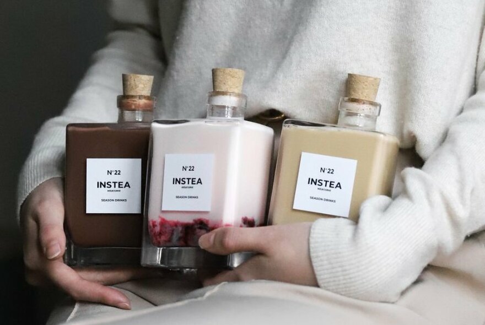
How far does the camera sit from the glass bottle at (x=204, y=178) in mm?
775 mm.
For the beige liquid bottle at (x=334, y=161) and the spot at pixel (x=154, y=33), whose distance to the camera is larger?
The spot at pixel (x=154, y=33).
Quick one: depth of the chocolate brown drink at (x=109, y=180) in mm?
828 mm.
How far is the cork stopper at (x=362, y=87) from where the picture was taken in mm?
787 mm.
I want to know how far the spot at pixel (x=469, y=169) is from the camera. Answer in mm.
747 mm.
